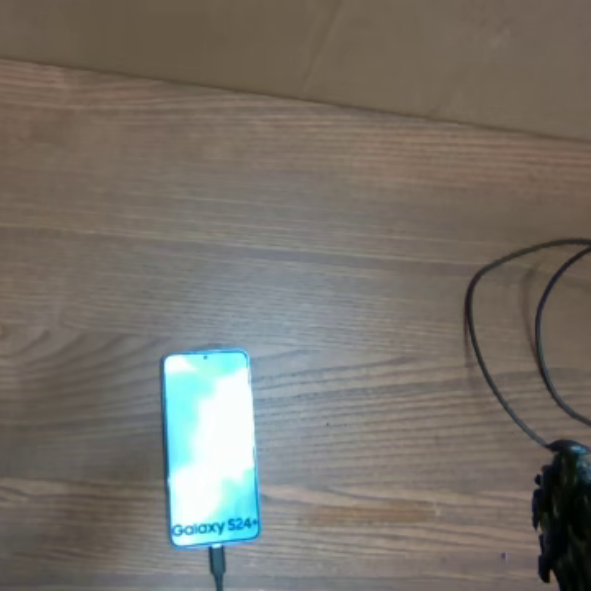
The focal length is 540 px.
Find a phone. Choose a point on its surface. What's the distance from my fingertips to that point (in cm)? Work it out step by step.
Where the fingertips would meet: at (244, 485), depth ~ 9.5 cm
Phone: at (206, 376), depth ~ 46.4 cm
Forward = object depth - fingertip depth = 46.4 - 9.5 = 36.9 cm
Right of the fingertips ~ -3.7 cm
Down from the fingertips ~ 3.6 cm
Straight-line distance = sqrt(forward**2 + right**2 + down**2) = sqrt(36.9**2 + (-3.7)**2 + 3.6**2) = 37.3 cm
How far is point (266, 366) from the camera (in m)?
0.484
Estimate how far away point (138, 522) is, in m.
0.437
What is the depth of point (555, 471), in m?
0.086
